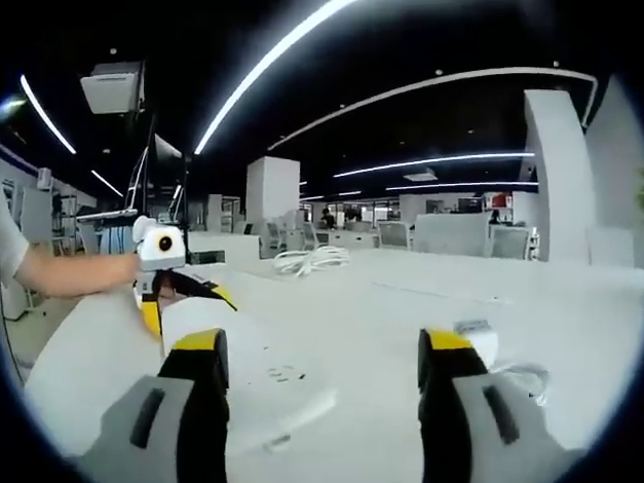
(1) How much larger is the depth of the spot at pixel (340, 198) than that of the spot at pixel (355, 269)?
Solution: 4.50m
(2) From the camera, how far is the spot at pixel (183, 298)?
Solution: 0.25m
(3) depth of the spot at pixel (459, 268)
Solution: 0.54m
